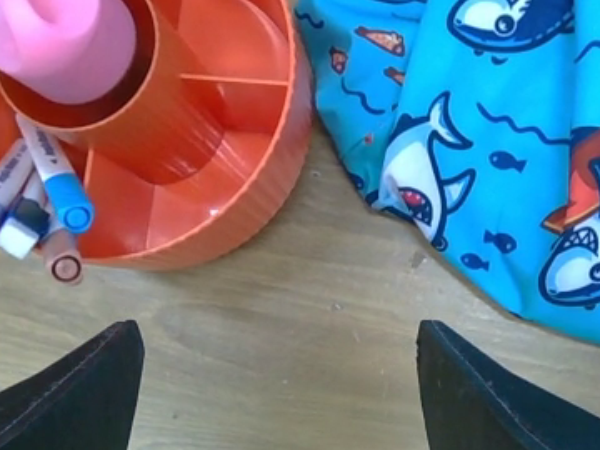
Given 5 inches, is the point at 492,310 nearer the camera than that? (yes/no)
no
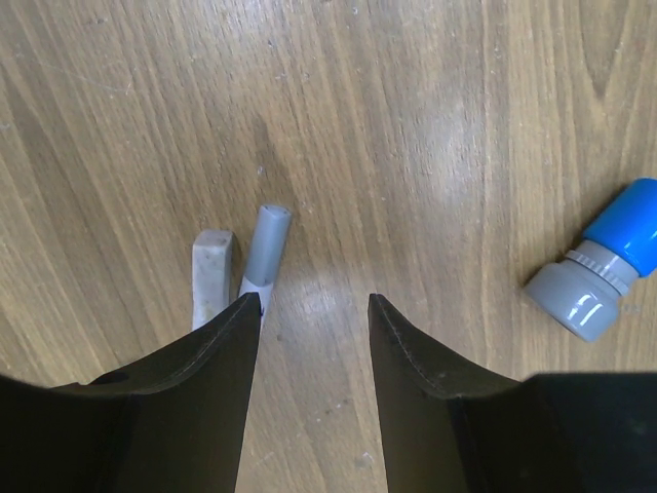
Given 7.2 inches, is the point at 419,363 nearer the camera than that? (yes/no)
yes
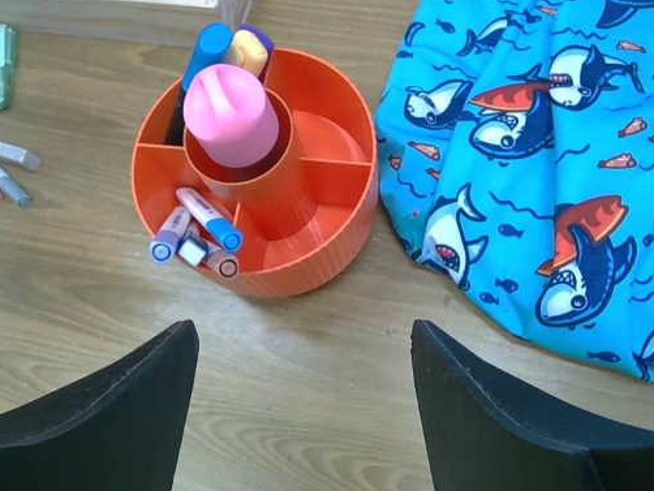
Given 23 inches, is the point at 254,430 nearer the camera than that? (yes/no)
yes
